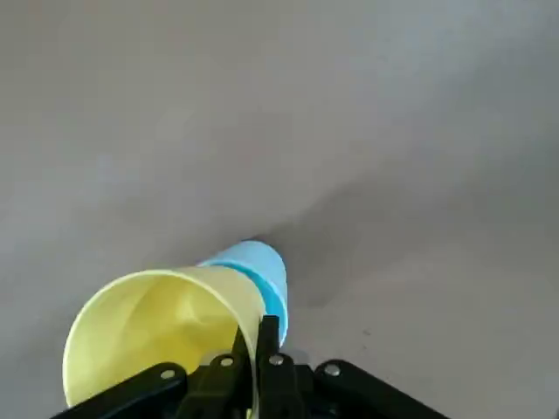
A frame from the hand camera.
[request] How far apart are the yellow cup at (143, 336) and point (494, 309) in real space, point to point? No need to be exact.
[reply] 27 centimetres
[request] Is it the yellow cup at (143, 336) or point (346, 275) that's closer to the camera?
[reply] the yellow cup at (143, 336)
[request] How far from the camera would you say point (494, 309) is? No need to be exact.
[reply] 27 centimetres
[request] What's the camera's distance to point (479, 219)? No need to be exact.
[reply] 26 centimetres
